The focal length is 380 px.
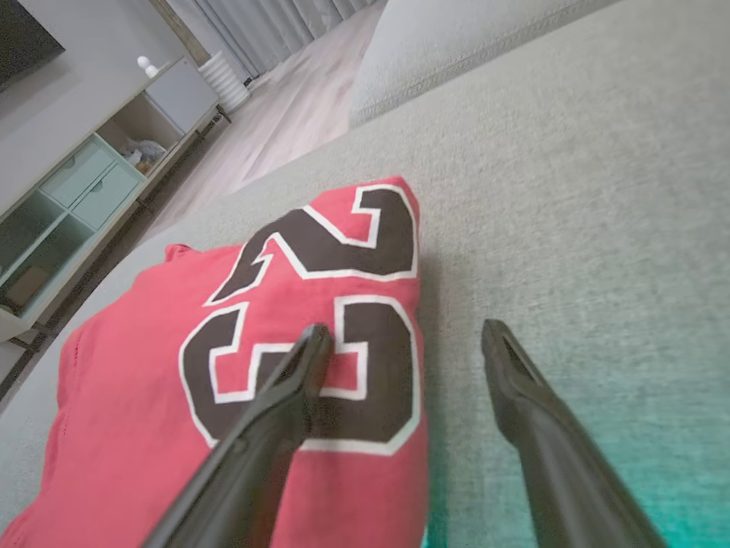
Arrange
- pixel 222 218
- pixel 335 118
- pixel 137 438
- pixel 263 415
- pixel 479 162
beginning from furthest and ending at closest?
1. pixel 335 118
2. pixel 222 218
3. pixel 479 162
4. pixel 137 438
5. pixel 263 415

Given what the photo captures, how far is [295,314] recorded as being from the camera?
113 mm

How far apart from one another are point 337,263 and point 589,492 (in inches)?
3.41

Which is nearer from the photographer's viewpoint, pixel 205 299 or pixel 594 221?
pixel 594 221

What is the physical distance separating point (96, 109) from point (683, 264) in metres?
3.040

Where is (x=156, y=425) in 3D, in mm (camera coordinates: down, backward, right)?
(55, -139, -76)

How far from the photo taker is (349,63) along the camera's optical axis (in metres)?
2.186

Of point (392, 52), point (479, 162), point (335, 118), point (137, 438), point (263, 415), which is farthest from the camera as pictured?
point (335, 118)

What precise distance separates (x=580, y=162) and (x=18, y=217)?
2.358 m

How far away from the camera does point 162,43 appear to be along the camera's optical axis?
2.952m

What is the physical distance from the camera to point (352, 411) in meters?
0.091

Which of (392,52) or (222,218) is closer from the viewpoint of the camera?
(222,218)

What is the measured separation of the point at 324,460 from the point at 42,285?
227.7 cm

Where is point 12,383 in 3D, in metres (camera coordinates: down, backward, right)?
(0.502, -1.762, -1.608)

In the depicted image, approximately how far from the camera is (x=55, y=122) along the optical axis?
221.4 cm

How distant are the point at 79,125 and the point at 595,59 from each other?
9.356 ft

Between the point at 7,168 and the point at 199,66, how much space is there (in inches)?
61.85

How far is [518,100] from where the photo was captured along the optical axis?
0.197m

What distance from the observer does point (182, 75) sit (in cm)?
259.2

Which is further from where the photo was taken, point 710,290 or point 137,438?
point 137,438

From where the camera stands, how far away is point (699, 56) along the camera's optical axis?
143 mm

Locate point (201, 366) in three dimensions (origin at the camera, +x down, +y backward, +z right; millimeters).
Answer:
(29, -120, -51)

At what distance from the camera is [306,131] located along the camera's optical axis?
177.1 centimetres
